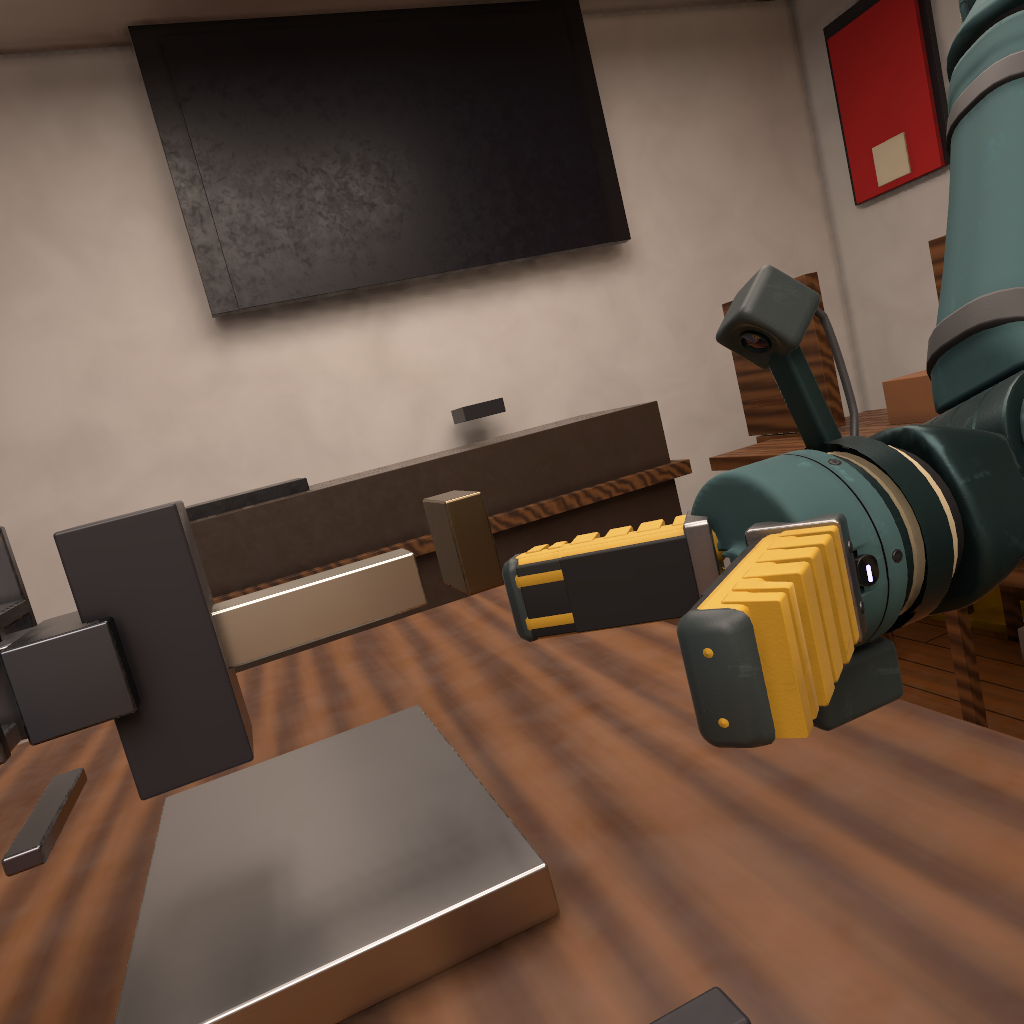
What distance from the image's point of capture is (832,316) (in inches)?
158.75

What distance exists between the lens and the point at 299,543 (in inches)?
87.35

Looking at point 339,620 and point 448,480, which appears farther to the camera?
point 448,480

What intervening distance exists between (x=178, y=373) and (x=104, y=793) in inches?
102.08

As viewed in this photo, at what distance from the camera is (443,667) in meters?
0.802

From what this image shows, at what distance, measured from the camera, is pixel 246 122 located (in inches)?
113.55

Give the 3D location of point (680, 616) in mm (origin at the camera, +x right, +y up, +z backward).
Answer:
(61, -38, -273)

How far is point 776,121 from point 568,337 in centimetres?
163.6

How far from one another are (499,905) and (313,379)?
2.991m

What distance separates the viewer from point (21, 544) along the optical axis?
2810mm

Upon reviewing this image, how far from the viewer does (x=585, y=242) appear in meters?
3.378

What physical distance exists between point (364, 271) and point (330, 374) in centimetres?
44.0

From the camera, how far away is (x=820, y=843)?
1.232 feet

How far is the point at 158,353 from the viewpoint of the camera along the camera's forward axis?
2.941 meters

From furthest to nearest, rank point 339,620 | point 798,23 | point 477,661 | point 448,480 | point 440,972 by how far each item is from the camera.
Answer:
point 798,23
point 448,480
point 477,661
point 339,620
point 440,972

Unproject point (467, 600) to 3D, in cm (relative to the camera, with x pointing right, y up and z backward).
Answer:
(-6.3, -12.5, -107.7)

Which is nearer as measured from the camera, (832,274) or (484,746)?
(484,746)

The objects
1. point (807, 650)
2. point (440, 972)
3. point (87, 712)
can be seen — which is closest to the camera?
point (807, 650)

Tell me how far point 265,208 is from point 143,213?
0.463 m

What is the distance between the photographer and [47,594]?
2845 millimetres

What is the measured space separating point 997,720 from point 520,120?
2838mm

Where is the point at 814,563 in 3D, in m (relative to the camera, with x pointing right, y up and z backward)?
(0.078, -0.013, -0.195)
